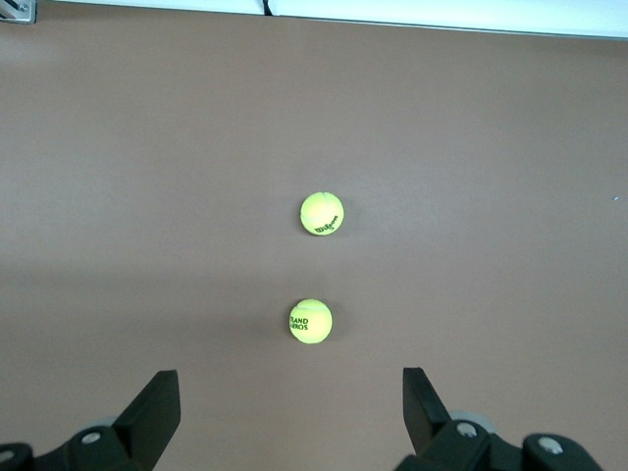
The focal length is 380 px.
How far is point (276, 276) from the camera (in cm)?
63.6
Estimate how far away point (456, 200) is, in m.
0.63
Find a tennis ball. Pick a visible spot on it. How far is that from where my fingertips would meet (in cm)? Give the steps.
Where the fingertips would meet: at (291, 375), depth: about 16.4 cm
Tennis ball: at (310, 316), depth: about 58.0 cm
Ahead = object depth - fingertip depth = 58.0 - 16.4 = 41.6 cm
Right of the fingertips: about 0.2 cm
Down from the fingertips: about 6.1 cm
Distance = sqrt(ahead^2 + right^2 + down^2) = sqrt(41.6^2 + 0.2^2 + 6.1^2) = 42.0 cm
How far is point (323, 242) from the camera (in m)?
0.64
